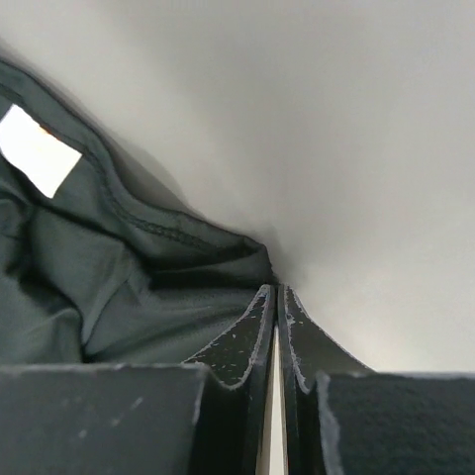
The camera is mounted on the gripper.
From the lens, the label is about 156mm away.
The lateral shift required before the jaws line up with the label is 97mm left.
